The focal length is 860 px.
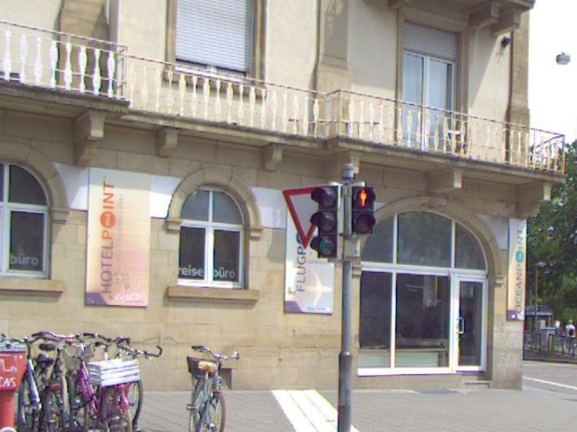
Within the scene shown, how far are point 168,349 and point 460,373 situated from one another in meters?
7.12

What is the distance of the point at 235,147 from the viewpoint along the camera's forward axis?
16142 mm

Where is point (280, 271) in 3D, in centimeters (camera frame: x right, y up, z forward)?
(-15, -102, 1642)

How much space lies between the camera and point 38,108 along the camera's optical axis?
14176 mm

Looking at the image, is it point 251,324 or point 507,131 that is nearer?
point 251,324

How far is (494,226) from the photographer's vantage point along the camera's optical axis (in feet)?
63.7

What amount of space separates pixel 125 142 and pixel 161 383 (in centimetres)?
405

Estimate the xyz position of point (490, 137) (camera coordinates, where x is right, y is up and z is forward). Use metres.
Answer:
(4.55, 1.68, 19.54)

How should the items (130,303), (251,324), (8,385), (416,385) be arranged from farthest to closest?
(416,385), (251,324), (130,303), (8,385)

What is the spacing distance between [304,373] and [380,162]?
14.7ft

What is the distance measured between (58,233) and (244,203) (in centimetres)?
352

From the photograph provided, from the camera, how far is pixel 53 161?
14360 millimetres

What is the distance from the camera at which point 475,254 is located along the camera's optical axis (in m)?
19.5

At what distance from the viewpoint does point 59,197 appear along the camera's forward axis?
14.3 meters

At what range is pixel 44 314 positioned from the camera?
14091 millimetres

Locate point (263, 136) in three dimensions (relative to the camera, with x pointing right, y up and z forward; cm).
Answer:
(-46, 136, 1593)

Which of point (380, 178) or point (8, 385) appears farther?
point (380, 178)

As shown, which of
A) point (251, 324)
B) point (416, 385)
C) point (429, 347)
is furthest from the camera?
point (429, 347)

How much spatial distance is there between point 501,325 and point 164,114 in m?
9.07

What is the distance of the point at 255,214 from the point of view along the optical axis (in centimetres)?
1620

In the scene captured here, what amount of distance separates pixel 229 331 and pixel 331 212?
20.8 feet

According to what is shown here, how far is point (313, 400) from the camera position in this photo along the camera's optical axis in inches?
557

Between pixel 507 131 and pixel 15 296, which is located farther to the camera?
pixel 507 131
